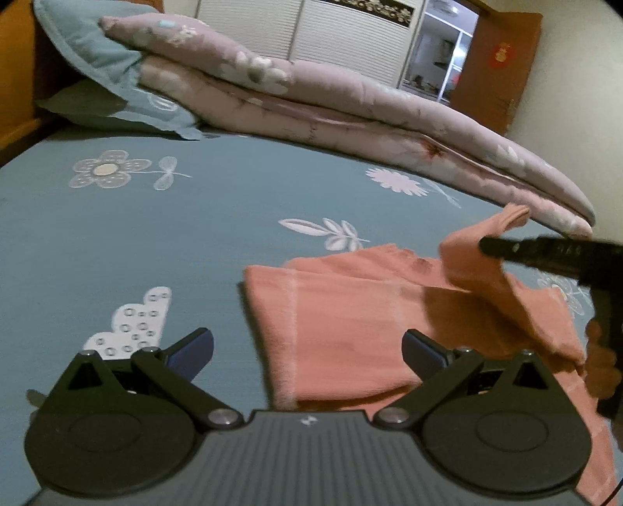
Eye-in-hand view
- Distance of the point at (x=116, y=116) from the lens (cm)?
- approximately 46.8 cm
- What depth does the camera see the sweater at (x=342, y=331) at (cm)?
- approximately 24.4 cm
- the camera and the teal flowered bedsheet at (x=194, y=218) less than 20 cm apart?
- no
